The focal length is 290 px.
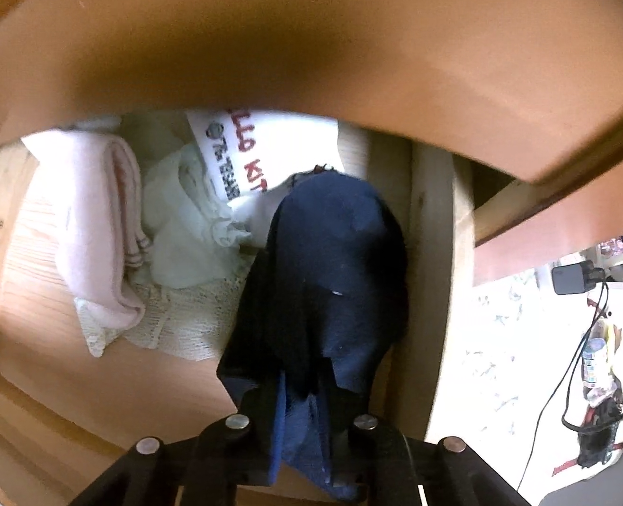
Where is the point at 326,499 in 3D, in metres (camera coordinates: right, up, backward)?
(0.015, -0.189, -0.165)

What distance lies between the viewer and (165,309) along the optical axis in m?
0.16

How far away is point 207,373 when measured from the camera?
164mm

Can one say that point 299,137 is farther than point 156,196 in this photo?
Yes

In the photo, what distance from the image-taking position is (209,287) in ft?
0.52

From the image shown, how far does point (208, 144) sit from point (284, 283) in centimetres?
8.4

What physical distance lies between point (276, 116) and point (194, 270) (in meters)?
0.10

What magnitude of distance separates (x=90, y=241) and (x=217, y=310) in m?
0.09

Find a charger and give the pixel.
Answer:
(576,278)

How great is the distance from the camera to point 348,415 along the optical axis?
0.08m

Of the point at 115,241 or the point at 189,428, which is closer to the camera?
the point at 115,241

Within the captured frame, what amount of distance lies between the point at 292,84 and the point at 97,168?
0.356 feet

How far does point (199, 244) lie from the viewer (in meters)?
0.15

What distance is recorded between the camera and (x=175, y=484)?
5.0cm

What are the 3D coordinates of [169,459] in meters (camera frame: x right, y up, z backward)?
(-0.037, -0.052, -0.054)

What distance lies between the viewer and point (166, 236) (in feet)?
0.48

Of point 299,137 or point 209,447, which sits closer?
point 209,447

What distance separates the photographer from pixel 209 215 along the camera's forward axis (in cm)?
15.6

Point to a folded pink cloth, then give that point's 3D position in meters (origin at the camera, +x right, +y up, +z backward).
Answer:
(102, 239), at (-0.109, 0.011, -0.124)
